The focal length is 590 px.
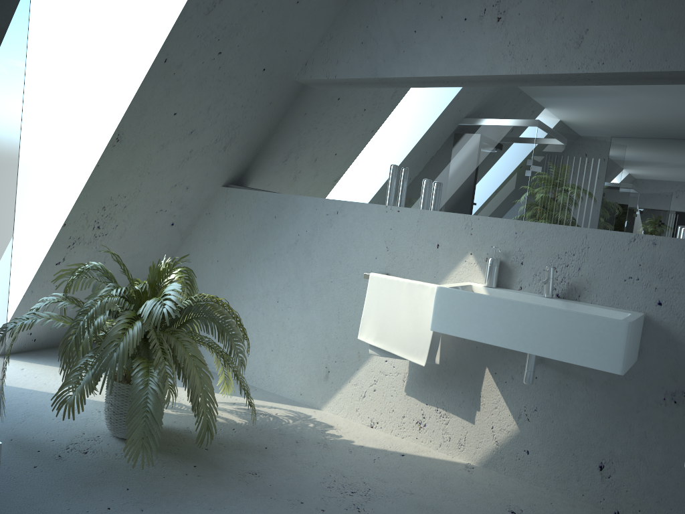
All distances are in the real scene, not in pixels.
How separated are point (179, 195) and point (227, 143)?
0.45m

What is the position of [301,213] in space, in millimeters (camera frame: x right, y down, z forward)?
(-246, -258, 3543)

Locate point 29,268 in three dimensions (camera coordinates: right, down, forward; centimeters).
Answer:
(-183, 7, 347)

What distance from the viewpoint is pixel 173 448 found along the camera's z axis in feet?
8.92

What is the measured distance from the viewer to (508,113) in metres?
2.97

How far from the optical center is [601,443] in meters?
2.63

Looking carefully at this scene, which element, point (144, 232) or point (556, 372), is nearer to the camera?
point (556, 372)

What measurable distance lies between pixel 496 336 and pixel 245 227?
6.20ft

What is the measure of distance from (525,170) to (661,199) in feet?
2.04

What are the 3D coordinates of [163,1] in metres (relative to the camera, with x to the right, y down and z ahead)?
(-0.85, -1.21, 2.82)

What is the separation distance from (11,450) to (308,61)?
8.25 feet

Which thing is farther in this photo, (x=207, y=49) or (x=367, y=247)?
(x=367, y=247)

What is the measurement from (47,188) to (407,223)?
2.03 meters

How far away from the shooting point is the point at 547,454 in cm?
276

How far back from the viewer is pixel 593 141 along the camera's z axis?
275 centimetres

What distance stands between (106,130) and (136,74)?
345 millimetres

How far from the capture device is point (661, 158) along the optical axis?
260 cm

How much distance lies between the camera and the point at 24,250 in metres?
3.50

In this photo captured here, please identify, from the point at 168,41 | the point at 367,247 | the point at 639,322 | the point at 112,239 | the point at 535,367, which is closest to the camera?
the point at 639,322

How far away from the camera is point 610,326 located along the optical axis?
2.24 m

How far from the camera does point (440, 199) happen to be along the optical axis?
318 centimetres

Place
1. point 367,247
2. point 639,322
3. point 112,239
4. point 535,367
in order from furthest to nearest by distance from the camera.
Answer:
point 112,239, point 367,247, point 535,367, point 639,322

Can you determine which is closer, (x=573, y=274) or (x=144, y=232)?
(x=573, y=274)
